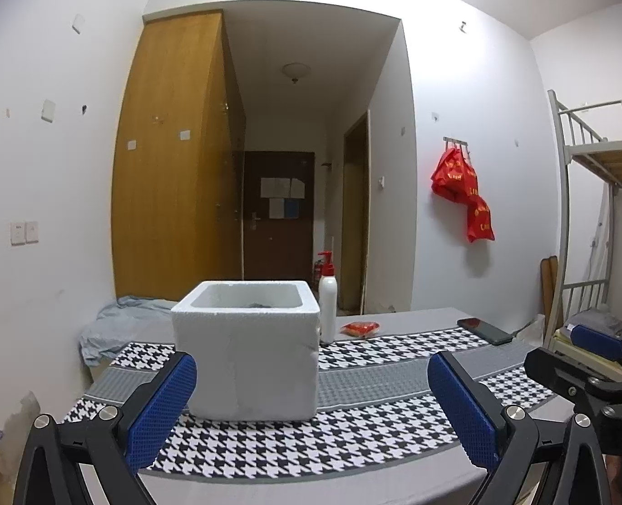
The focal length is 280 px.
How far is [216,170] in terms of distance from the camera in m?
2.022

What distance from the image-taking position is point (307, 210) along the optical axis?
13.480 feet

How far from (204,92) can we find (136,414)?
1780 millimetres

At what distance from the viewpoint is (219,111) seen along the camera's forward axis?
73.78 inches

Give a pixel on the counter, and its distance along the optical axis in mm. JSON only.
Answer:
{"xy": [310, 490], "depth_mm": 207}

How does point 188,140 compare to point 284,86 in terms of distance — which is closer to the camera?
point 188,140

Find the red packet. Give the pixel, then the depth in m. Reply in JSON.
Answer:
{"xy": [359, 327], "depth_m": 0.625}

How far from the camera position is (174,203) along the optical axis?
145.2 cm

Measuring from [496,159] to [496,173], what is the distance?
4.27 inches

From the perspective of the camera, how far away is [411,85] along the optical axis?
4.860 ft

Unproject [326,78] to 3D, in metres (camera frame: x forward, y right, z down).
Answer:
(2.563, 0.159, -1.863)

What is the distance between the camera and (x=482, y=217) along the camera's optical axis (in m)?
1.524

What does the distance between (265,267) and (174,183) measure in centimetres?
273.8

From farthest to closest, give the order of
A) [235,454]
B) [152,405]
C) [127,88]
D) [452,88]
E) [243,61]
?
[243,61] → [452,88] → [127,88] → [235,454] → [152,405]

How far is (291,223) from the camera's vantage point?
4095 mm

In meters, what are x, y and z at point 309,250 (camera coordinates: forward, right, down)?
(4.173, -0.023, -0.027)

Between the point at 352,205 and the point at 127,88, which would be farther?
the point at 352,205

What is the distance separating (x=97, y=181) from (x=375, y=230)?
2012mm

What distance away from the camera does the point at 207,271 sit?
70.84 inches

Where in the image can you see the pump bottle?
[326, 305]
